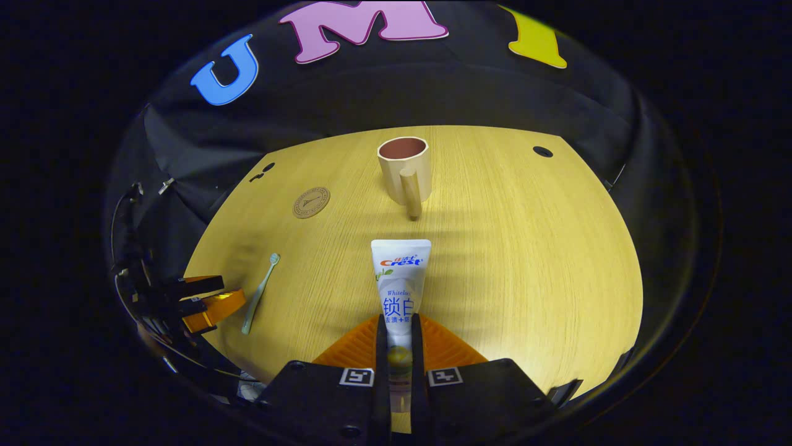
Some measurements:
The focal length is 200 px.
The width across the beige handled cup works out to 72 mm.
